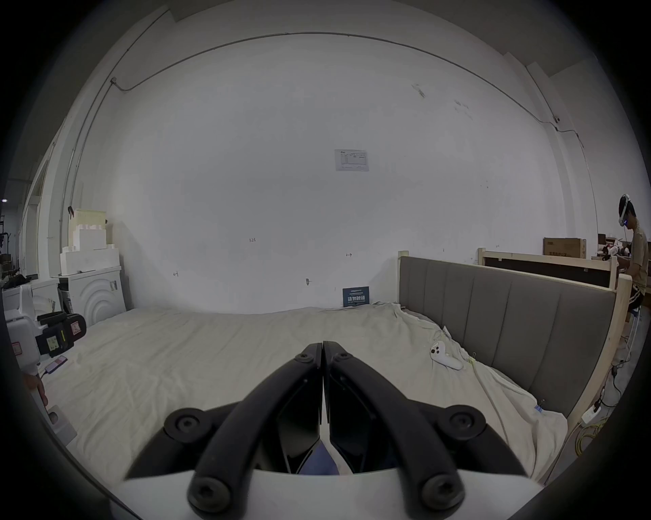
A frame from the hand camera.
the spot at (x=470, y=192) rearward offset from the spot at (x=222, y=144):
186mm
the spot at (x=338, y=229) depth estimate:
1205mm
depth of the spot at (x=289, y=194):
1159mm
est. distance the spot at (x=338, y=229) to the spot at (x=470, y=192):
1196mm
the spot at (x=273, y=129) range from camera:
1104mm
